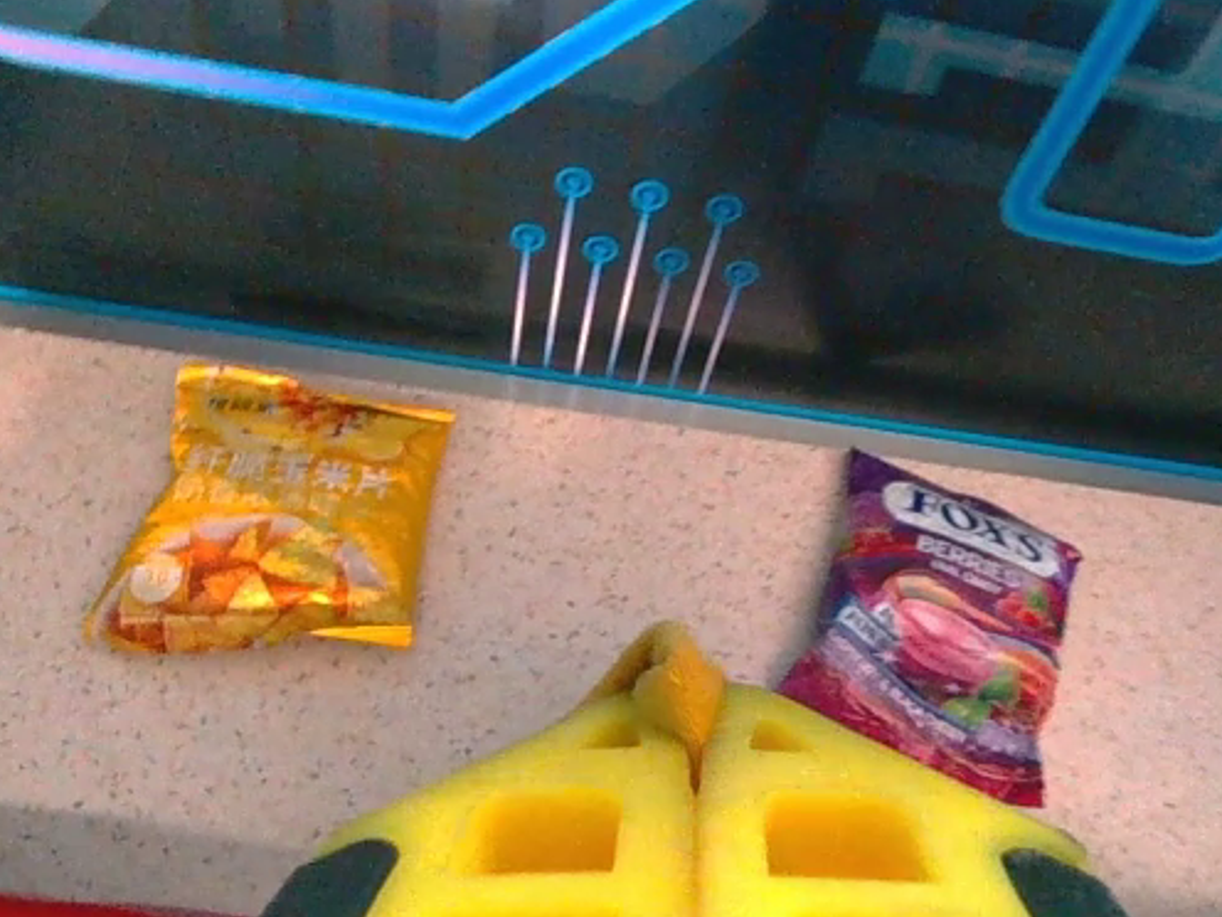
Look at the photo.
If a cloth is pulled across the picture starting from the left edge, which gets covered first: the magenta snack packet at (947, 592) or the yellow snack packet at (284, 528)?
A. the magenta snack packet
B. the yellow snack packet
B
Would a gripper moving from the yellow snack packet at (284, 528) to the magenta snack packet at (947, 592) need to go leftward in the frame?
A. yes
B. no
B
